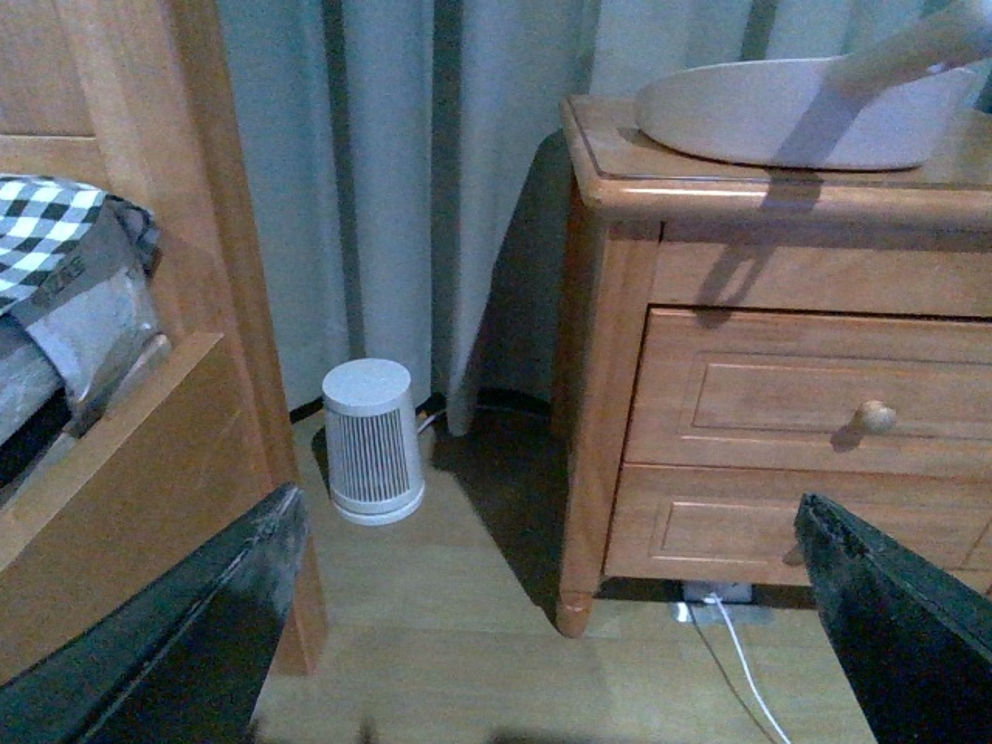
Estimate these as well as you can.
<question>Looking at the gripper, is the beige plastic dustpan off to its left or its right?</question>
<answer>right</answer>
<question>Looking down the gripper's axis, how far ahead of the tips is the beige plastic dustpan in centimetres?</question>
<answer>35.0</answer>
<question>In the wrist camera's image, what's the vertical gap between the beige plastic dustpan and the gripper's pointing direction in centimetres?</question>
<answer>2.4 up</answer>
